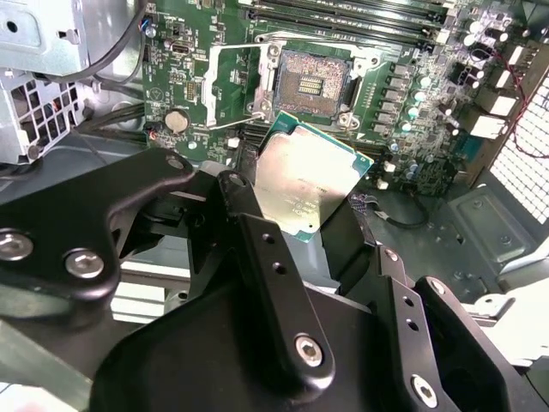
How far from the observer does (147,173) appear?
9.4 cm

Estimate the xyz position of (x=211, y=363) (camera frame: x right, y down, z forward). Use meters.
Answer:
(-0.011, 0.029, 0.061)

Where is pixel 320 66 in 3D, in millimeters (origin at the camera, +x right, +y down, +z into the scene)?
(39, -113, 278)

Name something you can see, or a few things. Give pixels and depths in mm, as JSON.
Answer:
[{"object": "cpu cover", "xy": [230, 81], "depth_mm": 290}]

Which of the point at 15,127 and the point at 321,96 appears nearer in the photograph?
the point at 15,127

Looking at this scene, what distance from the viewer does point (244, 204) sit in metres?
0.101

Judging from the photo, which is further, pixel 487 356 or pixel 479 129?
pixel 479 129

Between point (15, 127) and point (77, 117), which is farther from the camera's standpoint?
point (77, 117)

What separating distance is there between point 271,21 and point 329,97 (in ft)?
0.254

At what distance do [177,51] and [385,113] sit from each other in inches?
7.18

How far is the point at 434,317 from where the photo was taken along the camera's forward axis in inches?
4.18

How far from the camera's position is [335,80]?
28.4cm

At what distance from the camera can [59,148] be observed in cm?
32.1

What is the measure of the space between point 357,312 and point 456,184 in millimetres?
282

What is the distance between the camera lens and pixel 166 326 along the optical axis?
0.209 ft

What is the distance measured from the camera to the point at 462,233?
273 millimetres

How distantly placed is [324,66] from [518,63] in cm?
15.0

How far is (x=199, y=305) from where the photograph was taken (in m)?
0.071
